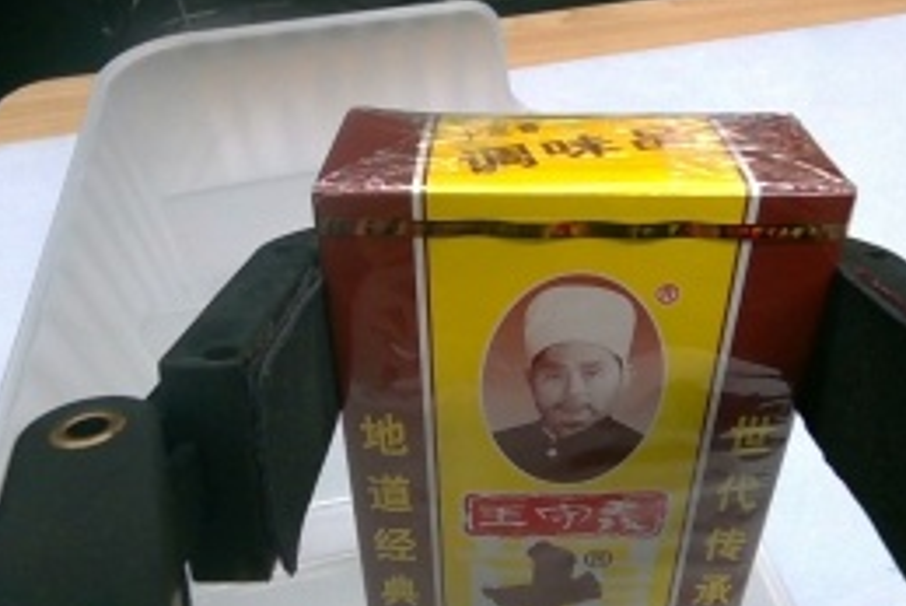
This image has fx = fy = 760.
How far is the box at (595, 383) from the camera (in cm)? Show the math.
True span ≈ 5.1 cm
Edge pixels: (344, 383), (792, 383)
Apparent span = 792 − 344 = 448 px
Distance from the camera = focal length × true span ÷ apparent span = 760 × 5.1 ÷ 448 = 8.7 cm
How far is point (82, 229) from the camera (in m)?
0.184
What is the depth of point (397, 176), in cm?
7.9
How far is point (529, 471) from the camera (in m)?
0.092
